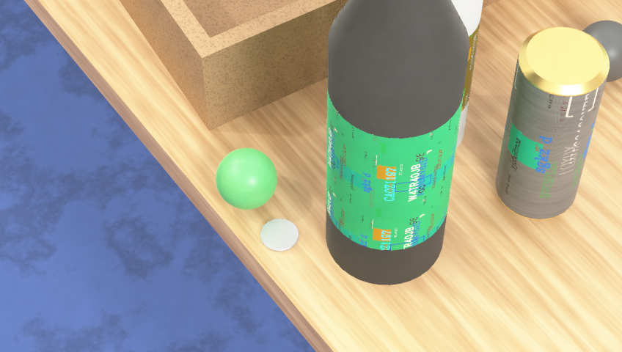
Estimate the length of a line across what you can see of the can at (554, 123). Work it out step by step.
Actual size ≈ 5.1 cm
Endpoints: (508, 112), (591, 133)
Apparent size = √((591 - 508)² + (133 - 112)²) = 86 px
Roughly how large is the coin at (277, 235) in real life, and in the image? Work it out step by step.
Actual size ≈ 2.5 cm
Endpoints: (260, 235), (298, 235)
Apparent size = 298 - 260 = 38 px
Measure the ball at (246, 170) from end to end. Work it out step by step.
Actual size ≈ 3.9 cm
Endpoints: (246, 148), (246, 209)
Apparent size = 209 - 148 = 61 px
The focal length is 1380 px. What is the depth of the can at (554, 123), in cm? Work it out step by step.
Depth = focal length × actual size / apparent size = 1380 × 5.1 / 86 = 81.8 cm
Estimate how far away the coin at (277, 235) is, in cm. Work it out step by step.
Depth = focal length × actual size / apparent size = 1380 × 2.5 / 38 = 90.8 cm
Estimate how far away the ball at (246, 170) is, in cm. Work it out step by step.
Depth = focal length × actual size / apparent size = 1380 × 3.9 / 61 = 88.2 cm
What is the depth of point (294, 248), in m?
0.882
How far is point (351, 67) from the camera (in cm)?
71.9
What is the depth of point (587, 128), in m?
0.825
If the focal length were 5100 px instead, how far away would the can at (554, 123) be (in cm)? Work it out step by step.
Depth = focal length × actual size / apparent size = 5100 × 5.1 / 86 = 302.4 cm
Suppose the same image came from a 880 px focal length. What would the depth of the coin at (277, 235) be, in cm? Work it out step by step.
Depth = focal length × actual size / apparent size = 880 × 2.5 / 38 = 57.9 cm
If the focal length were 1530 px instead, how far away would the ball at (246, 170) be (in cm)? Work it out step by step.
Depth = focal length × actual size / apparent size = 1530 × 3.9 / 61 = 97.8 cm
